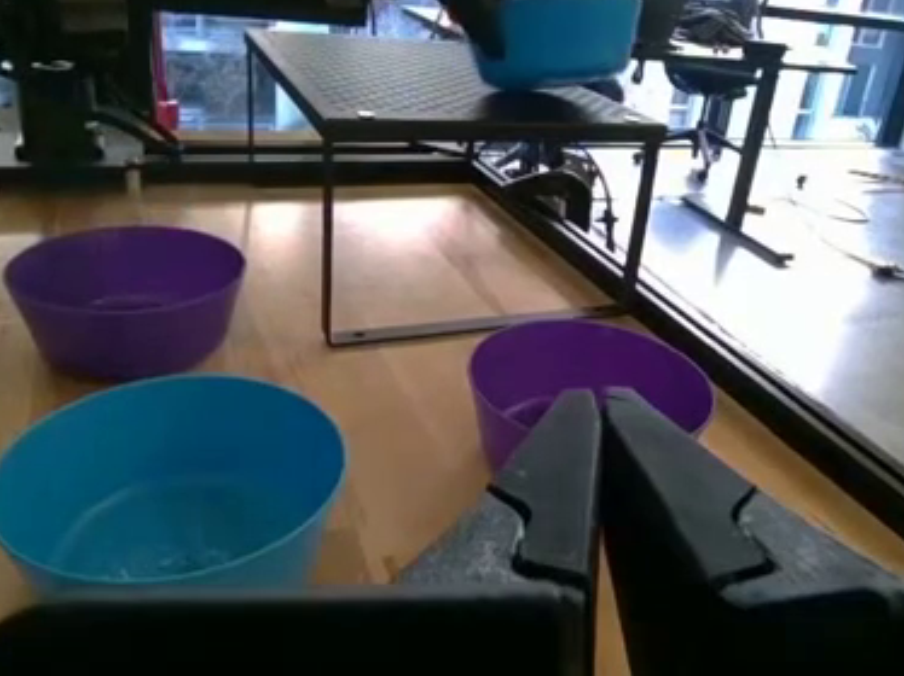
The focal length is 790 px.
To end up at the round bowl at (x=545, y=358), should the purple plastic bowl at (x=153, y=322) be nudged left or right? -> Right.
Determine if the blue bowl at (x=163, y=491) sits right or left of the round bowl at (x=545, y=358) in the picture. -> Left.
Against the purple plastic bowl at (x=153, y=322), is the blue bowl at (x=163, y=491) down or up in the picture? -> Down.
